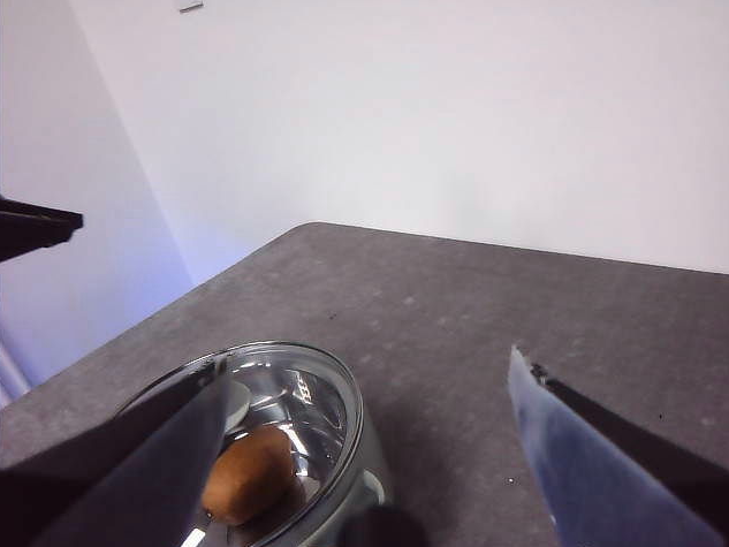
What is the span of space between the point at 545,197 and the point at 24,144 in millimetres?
1238

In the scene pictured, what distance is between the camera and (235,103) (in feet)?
3.75

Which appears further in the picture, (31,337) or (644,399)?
(31,337)

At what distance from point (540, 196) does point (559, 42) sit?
219 millimetres

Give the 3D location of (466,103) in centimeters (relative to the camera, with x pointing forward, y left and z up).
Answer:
(79.9, -15.8, 26.3)

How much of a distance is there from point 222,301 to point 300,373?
0.46 metres

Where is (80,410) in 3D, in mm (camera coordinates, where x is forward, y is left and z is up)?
(733, 395, -191)

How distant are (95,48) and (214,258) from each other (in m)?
0.63

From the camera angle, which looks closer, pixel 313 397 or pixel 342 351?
pixel 313 397

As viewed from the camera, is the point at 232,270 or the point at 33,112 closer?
the point at 232,270

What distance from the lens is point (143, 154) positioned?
59.09 inches

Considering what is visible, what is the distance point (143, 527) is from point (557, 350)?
60.4cm

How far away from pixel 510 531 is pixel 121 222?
1.38 m

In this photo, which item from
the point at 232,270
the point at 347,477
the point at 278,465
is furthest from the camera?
the point at 232,270

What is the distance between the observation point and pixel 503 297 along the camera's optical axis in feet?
2.44

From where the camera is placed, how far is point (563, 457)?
0.10 m

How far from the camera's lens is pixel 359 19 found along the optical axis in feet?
2.79

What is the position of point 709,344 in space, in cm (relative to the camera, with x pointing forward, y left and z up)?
(57.6, -38.6, -8.0)

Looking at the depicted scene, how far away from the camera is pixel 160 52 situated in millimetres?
1221

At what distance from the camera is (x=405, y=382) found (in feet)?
2.08

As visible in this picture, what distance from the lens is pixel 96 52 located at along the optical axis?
1.40 metres

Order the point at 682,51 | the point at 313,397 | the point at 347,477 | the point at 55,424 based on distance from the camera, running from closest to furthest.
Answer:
the point at 347,477
the point at 313,397
the point at 682,51
the point at 55,424

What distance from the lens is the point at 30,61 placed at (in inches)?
50.09
